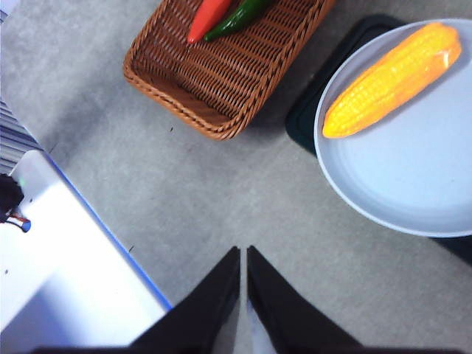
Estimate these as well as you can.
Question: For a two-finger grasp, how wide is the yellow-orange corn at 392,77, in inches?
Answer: My estimate is 1.7 inches.

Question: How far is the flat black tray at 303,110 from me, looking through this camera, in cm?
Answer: Estimated at 36.1 centimetres.

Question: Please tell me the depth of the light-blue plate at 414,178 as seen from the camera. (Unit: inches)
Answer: It's 11.9 inches away.

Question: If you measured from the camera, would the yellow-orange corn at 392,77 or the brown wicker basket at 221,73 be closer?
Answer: The nearer one is the yellow-orange corn.

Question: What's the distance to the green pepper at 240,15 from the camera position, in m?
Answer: It's roughly 0.390 metres from the lens.

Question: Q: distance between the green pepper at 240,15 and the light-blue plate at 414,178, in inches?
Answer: My estimate is 10.3 inches.

